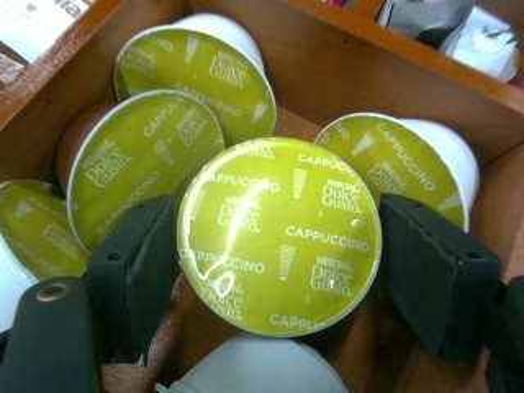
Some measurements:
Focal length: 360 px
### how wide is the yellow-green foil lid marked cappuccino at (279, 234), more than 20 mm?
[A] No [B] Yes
[B]

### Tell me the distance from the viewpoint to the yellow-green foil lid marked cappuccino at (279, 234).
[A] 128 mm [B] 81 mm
[B]

